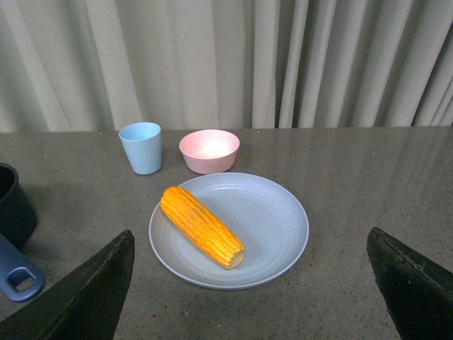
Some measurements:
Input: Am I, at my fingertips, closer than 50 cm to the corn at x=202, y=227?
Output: Yes.
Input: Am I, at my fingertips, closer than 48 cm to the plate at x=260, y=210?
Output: Yes.
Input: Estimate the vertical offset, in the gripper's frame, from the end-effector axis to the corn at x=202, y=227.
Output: Down 17.7 cm.
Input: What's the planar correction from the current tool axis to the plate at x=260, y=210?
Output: Right 4.5 cm, down 21.1 cm.
